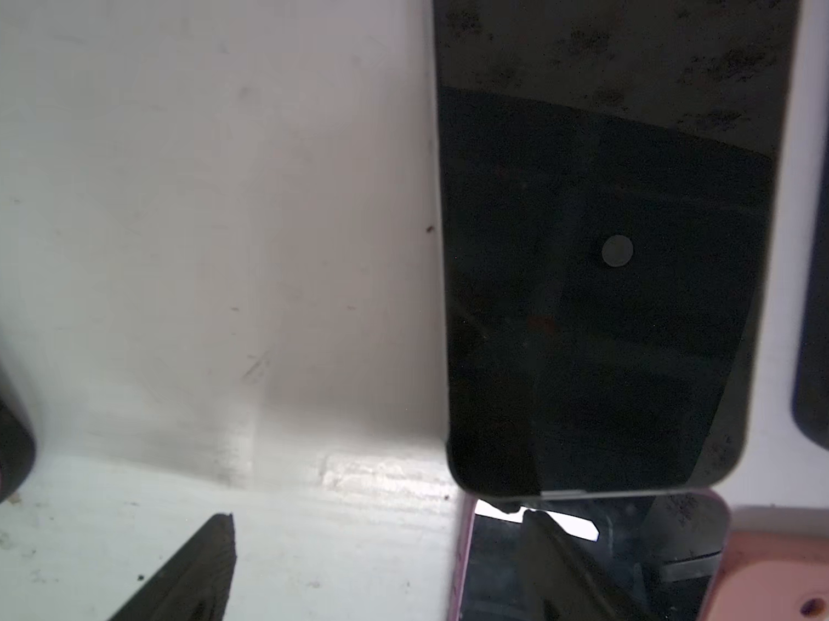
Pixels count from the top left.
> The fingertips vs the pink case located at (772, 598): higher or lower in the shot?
higher
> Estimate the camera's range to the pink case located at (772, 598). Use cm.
11.8 cm
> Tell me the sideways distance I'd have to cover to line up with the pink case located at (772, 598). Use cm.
right: 12.6 cm
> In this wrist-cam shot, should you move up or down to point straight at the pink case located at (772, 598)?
down
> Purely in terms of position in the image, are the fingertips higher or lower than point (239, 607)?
higher
